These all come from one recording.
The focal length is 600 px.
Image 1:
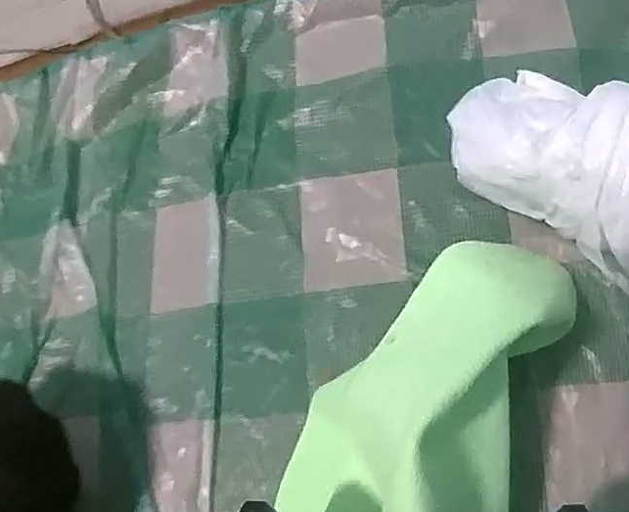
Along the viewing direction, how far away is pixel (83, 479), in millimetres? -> ~167 mm
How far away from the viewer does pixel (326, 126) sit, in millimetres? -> ~187 mm
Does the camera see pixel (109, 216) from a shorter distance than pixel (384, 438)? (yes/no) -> no
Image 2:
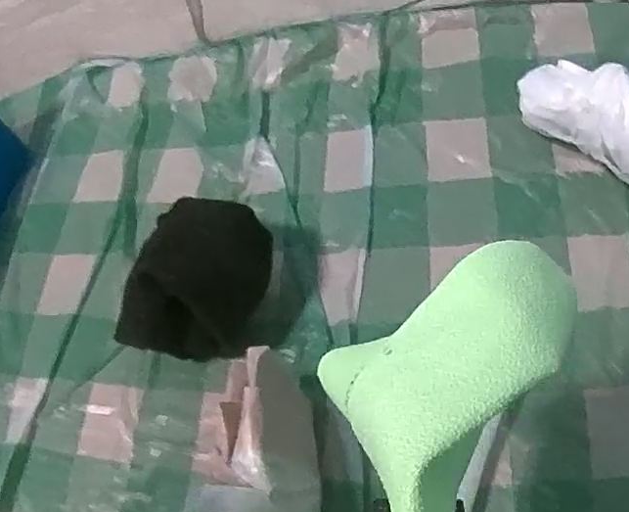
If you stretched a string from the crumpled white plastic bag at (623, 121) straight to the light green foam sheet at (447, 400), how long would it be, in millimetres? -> ~179 mm
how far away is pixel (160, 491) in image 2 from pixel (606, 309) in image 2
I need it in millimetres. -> ~200 mm
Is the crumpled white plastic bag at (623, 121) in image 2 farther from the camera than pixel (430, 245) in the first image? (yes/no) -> yes
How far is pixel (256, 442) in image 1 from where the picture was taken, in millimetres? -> ~158 mm
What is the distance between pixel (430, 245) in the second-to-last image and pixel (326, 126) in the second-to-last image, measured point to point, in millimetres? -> ~52 mm
